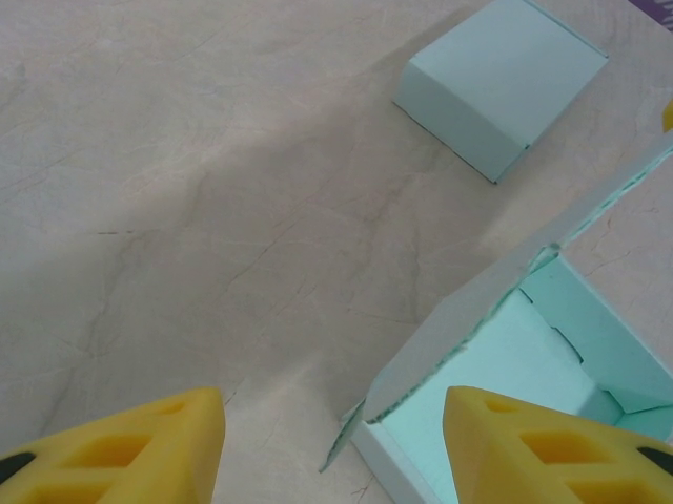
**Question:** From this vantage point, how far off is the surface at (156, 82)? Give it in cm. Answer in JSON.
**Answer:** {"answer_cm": 28.3}

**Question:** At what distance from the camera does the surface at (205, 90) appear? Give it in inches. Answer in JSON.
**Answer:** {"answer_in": 11.4}

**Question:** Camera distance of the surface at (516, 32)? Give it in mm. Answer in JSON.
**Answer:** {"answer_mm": 322}

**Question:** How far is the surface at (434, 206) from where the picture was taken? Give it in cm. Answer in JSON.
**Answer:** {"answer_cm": 28.6}

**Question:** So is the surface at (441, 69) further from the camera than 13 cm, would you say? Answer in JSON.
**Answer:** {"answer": true}

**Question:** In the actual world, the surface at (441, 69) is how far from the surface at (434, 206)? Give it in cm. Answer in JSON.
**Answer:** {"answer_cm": 9.5}

